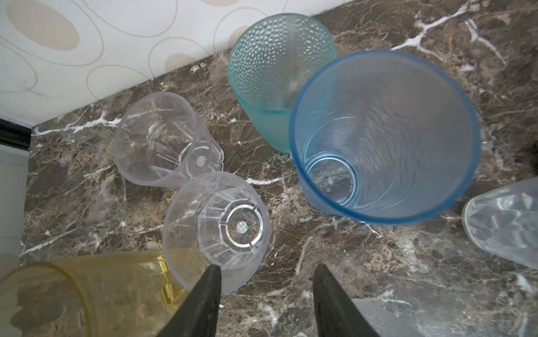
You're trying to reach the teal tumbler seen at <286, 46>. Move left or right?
Right for the teal tumbler seen at <286, 46>.
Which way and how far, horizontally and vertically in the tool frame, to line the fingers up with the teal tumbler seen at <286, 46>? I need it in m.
You'd move 0.016 metres right and 0.101 metres up.
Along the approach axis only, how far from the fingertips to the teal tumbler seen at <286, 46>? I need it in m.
Something like 0.114 metres.
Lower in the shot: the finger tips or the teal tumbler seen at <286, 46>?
The finger tips are lower in the shot.
